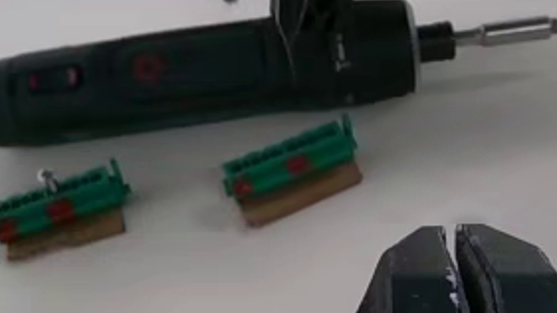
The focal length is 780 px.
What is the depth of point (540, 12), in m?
0.347
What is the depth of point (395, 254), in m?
0.081
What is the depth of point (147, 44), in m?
0.293
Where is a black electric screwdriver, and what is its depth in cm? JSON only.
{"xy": [222, 72], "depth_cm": 29.2}
